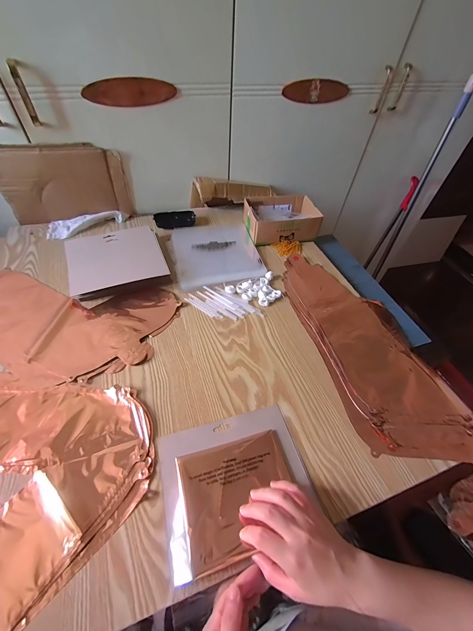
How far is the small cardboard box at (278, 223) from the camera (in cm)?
72.5
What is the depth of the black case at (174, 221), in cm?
73.4
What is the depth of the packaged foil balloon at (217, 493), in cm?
36.7
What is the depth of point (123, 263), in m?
0.58
